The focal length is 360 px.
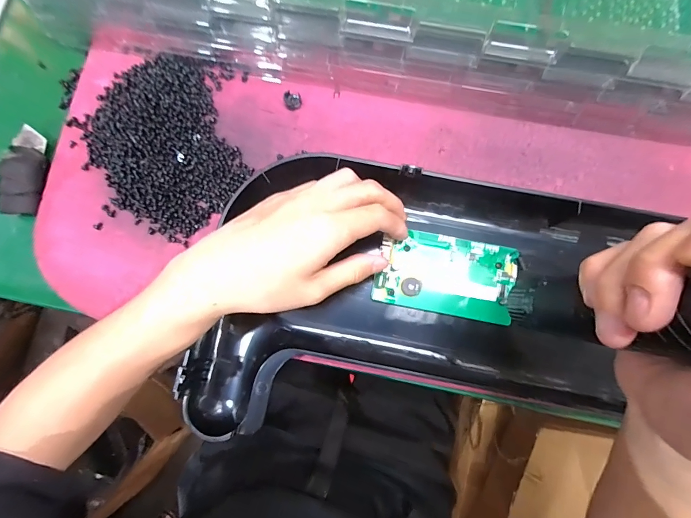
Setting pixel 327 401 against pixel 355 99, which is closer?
pixel 355 99

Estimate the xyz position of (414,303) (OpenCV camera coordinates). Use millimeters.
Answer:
(53, 34, 275)

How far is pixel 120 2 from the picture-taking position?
26.9cm

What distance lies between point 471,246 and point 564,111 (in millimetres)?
141

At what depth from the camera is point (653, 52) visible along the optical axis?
249 mm

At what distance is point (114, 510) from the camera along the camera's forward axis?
0.84m

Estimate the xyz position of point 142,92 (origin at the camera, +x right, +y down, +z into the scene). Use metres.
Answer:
(-0.163, -0.134, 0.289)

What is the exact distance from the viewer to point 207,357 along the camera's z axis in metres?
0.26

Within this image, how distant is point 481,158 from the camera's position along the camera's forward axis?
0.30 metres

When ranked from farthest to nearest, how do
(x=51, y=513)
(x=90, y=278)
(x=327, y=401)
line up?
1. (x=327, y=401)
2. (x=90, y=278)
3. (x=51, y=513)

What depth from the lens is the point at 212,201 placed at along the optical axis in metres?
0.29

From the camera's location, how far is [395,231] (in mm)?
254

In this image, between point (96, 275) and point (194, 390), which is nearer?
point (194, 390)

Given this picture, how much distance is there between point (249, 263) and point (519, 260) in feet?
0.66

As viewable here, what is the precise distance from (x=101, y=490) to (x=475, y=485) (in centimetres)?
92.7

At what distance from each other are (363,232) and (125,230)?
0.640ft

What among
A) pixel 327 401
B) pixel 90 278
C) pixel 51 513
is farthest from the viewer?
pixel 327 401

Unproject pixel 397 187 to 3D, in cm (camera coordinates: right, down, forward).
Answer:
(4.7, -6.4, 32.3)

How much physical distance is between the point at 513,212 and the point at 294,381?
1.167 feet

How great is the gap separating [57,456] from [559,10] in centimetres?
47.9

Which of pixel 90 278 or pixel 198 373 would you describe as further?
pixel 90 278

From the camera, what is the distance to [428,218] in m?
0.29

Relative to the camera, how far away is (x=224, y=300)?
0.695 feet
